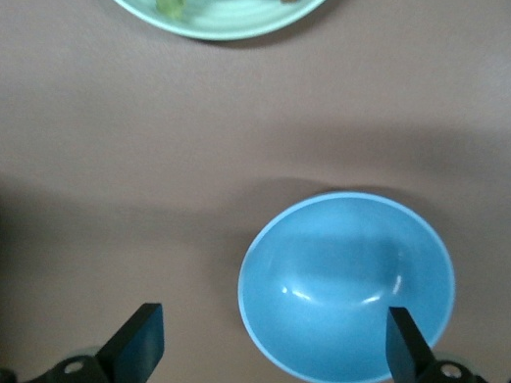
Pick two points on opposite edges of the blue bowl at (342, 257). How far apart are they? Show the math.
Physical size: about 13.7 cm
Opposite edges: (261, 351), (428, 225)
Size in pixels = sqrt((428 - 261)^2 + (351 - 225)^2) = 209 px
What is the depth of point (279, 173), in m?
0.276
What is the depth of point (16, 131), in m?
0.272
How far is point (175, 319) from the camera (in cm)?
30.6
